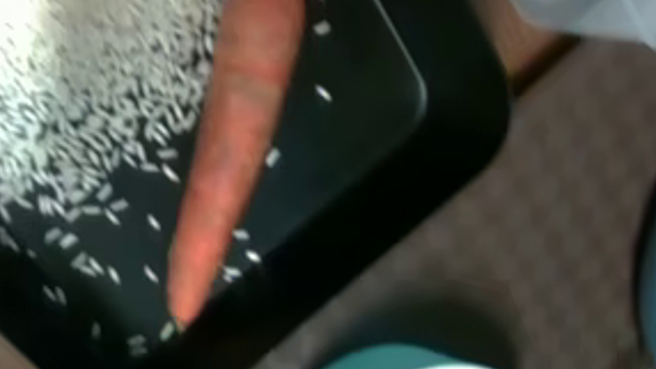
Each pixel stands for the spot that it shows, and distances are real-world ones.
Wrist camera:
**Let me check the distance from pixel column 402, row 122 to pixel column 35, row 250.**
15.1 centimetres

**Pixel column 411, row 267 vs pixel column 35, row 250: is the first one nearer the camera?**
no

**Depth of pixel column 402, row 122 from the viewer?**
30.8 centimetres

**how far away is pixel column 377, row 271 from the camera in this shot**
31.8 centimetres

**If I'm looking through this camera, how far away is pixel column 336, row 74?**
28.9 centimetres

